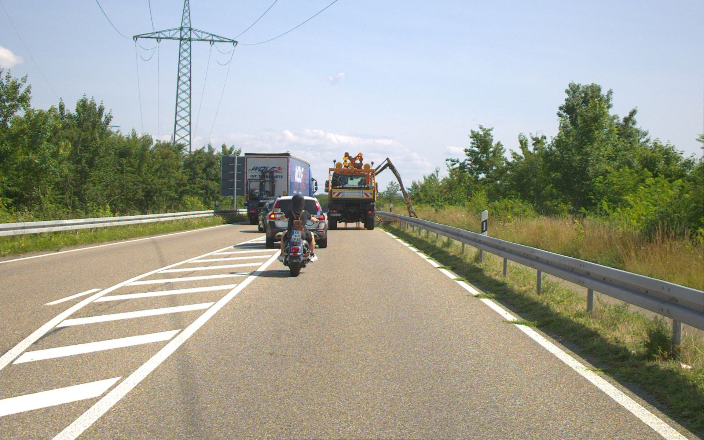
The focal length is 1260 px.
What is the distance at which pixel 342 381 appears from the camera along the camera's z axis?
1029 cm

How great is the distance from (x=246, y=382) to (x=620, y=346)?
4085mm

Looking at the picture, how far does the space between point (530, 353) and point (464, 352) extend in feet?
2.09

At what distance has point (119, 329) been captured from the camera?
14.2 metres

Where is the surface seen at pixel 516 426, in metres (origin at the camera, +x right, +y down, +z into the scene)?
(1.11, 1.39, 8.32)

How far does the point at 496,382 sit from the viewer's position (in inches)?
407

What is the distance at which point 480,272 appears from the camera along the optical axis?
79.8 ft

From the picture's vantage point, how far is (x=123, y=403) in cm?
957

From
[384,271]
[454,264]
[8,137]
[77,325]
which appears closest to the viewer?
[77,325]

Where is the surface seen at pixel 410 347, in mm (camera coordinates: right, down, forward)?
(611, 1318, 12688)

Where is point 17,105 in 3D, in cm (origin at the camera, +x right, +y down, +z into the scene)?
(-1240, -410, 4694)

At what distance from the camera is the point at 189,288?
20027 mm

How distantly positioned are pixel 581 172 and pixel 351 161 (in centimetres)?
1159

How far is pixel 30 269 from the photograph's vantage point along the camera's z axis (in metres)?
24.8

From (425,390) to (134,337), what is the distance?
4658mm

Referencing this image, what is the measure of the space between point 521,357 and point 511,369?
79 cm

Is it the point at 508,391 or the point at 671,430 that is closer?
the point at 671,430

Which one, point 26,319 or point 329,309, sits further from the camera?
point 329,309

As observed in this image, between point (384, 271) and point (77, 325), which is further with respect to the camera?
point (384, 271)

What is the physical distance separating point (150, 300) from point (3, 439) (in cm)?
1013

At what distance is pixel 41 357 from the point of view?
11647 millimetres

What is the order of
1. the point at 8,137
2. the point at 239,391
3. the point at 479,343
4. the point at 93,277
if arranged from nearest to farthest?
the point at 239,391
the point at 479,343
the point at 93,277
the point at 8,137

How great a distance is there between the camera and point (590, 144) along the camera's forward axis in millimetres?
58892
